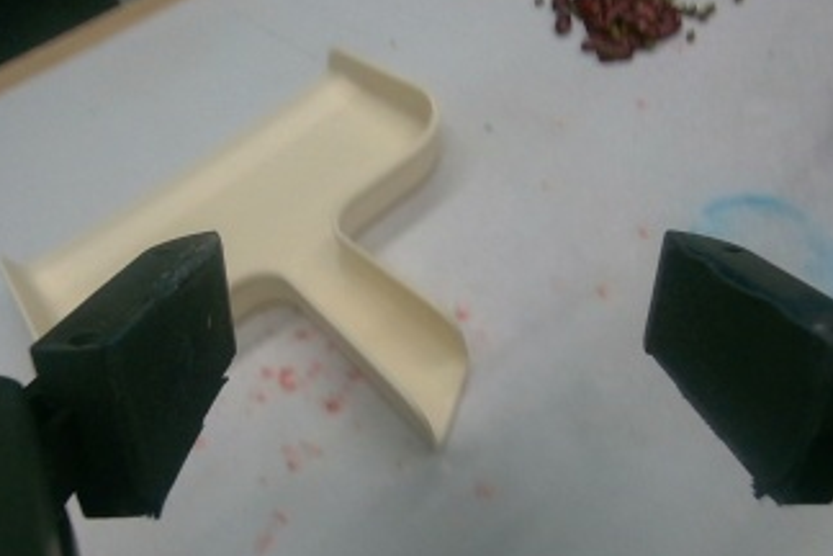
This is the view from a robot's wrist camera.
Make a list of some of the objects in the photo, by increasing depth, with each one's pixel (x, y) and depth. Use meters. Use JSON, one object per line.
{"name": "cream plastic scoop", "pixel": [286, 199], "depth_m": 0.234}
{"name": "dark red bean", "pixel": [669, 21], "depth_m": 0.257}

